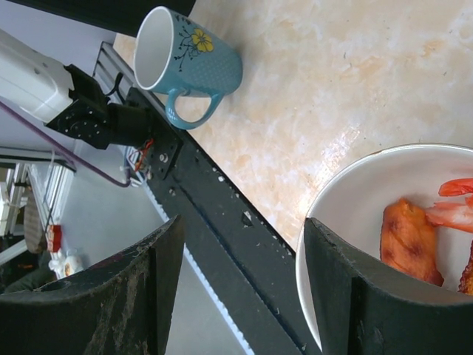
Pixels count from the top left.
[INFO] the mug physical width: 4 inches.
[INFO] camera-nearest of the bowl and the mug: The bowl.
